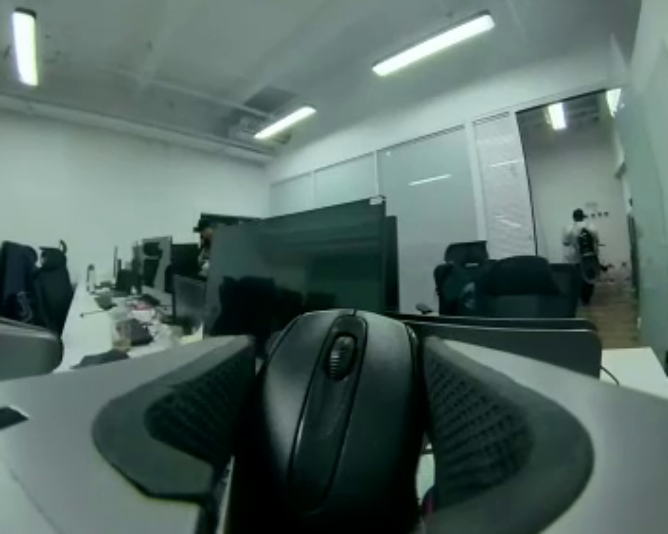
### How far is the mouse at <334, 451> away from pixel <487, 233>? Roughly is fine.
3.3 m

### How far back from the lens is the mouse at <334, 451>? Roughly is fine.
0.1 m

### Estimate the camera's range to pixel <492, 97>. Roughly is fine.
2.7 m

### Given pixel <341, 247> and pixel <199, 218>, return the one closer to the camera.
pixel <341, 247>

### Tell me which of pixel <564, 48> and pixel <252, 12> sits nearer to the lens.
pixel <564, 48>

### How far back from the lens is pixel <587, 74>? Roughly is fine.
1.9 m

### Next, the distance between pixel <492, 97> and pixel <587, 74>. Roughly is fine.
1.1 m

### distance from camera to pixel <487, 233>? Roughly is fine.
2.9 m

